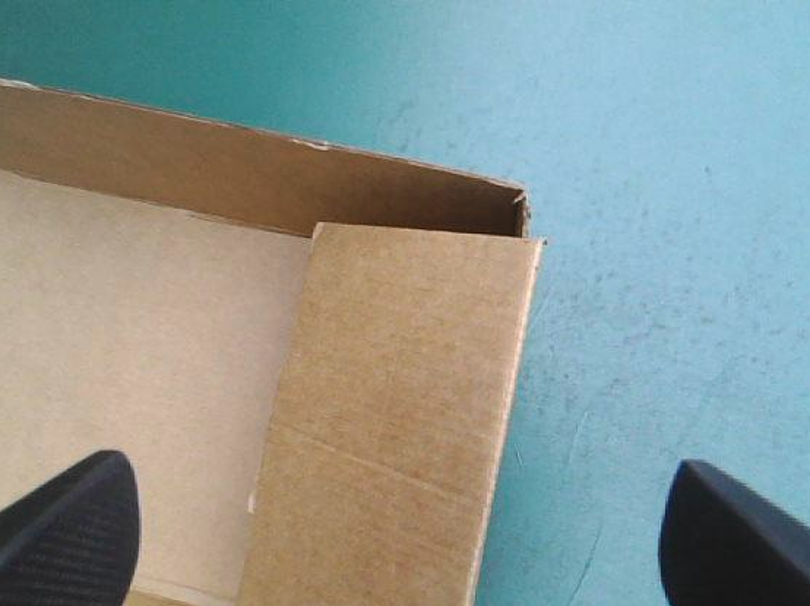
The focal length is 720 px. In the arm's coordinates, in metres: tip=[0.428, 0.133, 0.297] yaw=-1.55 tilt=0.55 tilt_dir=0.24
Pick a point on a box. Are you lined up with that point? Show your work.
Box: pixel (141, 298)
Where the gripper would land: (441, 477)
Gap right in the image: about -0.154 m
Gap up in the image: about 0.079 m
Image right, in the arm's axes = (cos(yaw), sin(yaw)) = (cos(-1.55), sin(-1.55)) = (0.021, -1.000)
Image up, in the arm's axes = (-sin(yaw), cos(yaw)) = (1.000, 0.021)
Move = gap right * image right + gap up * image up = -0.154 * (0.021, -1.000) + 0.079 * (1.000, 0.021) = (0.076, 0.156) m
New position = tip + move = (0.428, 0.133) + (0.076, 0.156) = (0.504, 0.289) m
Distance to move = sqrt(0.076^2 + 0.156^2) = 0.174 m
Lined up (within 0.02 m)? 0.174 >= 0.02, so no
